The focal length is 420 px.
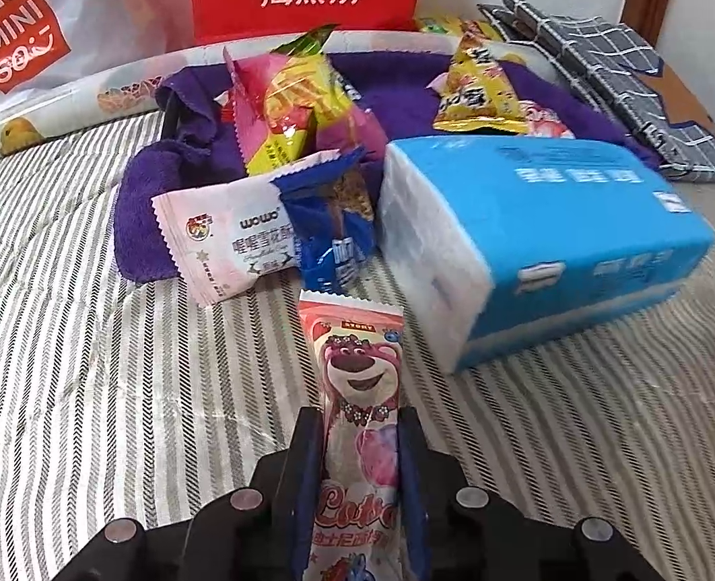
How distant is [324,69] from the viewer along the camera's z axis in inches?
8.02

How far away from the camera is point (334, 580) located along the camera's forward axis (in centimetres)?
8.1

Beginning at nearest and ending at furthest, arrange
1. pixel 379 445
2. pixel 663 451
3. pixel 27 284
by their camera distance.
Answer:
pixel 379 445 → pixel 663 451 → pixel 27 284

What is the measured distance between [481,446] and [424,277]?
2.61 inches

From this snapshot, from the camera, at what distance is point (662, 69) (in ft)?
1.324

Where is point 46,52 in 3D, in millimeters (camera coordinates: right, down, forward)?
(-272, -215, 241)

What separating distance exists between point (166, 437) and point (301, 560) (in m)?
0.085

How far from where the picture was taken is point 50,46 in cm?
23.9

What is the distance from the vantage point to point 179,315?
0.167 m

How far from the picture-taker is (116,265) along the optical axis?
18.6 centimetres

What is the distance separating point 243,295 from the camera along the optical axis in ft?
0.579

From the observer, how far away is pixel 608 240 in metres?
0.130

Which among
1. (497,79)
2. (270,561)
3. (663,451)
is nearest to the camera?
(270,561)

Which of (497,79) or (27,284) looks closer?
(27,284)

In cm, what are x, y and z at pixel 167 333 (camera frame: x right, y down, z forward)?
(-8.0, 1.7, 16.0)

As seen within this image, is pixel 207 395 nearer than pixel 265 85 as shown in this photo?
Yes

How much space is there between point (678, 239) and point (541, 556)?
153mm

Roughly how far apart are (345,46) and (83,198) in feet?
0.818

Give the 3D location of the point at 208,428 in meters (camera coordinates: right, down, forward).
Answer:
(-0.053, 0.048, 0.133)

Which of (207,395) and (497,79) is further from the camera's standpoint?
(497,79)

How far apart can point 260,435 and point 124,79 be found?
314 millimetres

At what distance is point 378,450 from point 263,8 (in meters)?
0.396

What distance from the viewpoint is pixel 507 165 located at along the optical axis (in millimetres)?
150
